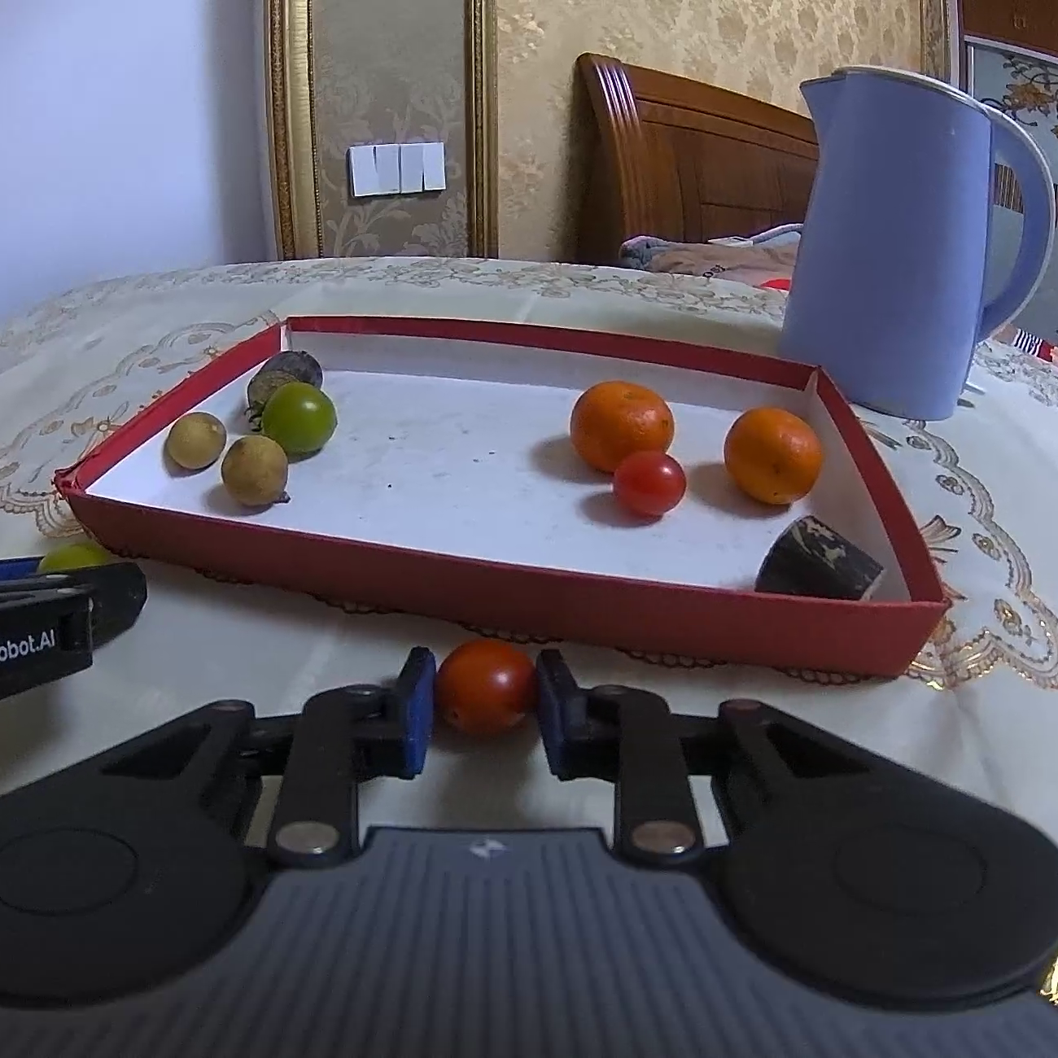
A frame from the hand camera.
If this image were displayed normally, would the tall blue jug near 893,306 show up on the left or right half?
right
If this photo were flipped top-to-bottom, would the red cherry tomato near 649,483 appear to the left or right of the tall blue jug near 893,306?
left
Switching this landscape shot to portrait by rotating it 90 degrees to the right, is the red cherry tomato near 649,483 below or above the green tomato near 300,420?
below
